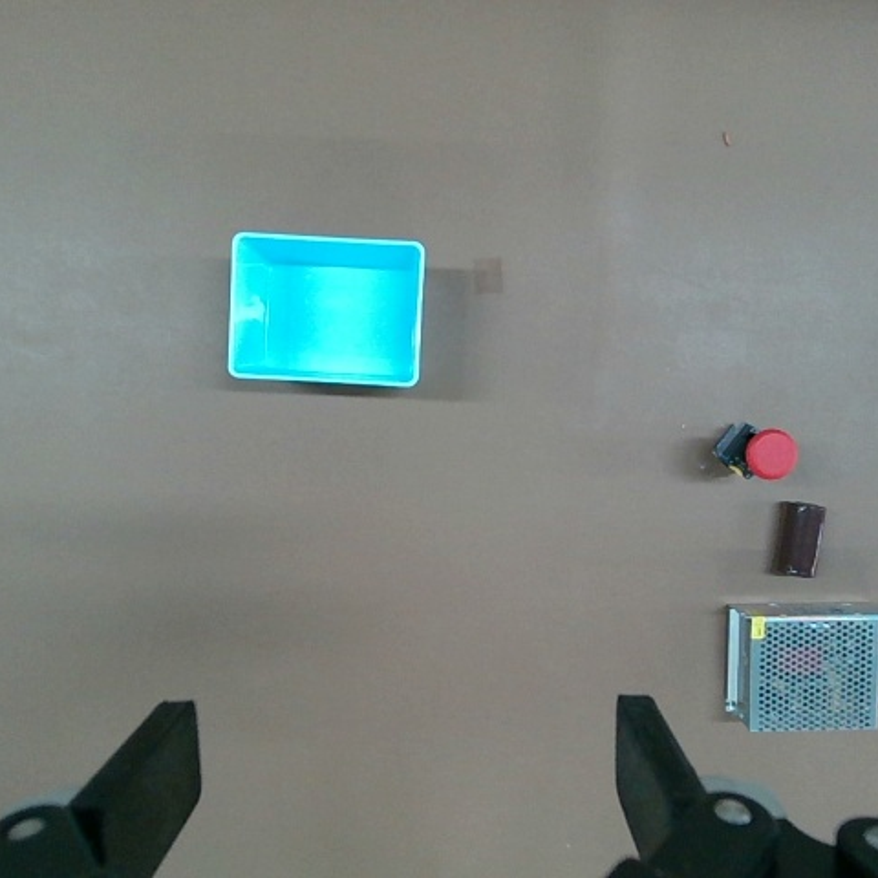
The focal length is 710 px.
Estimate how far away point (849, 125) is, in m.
0.587
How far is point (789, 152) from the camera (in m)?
0.589
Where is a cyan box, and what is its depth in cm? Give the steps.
Position in the image: (324, 308)
Opposite edges: (230, 305), (422, 315)
Size in pixels = sqrt((422 - 230)^2 + (315 - 305)^2) = 192 px
Physical size ≈ 15.1 cm
Depth = focal length * physical size / size in pixels = 710 * 15.1 / 192 = 55.8 cm
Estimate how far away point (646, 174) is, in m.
0.590
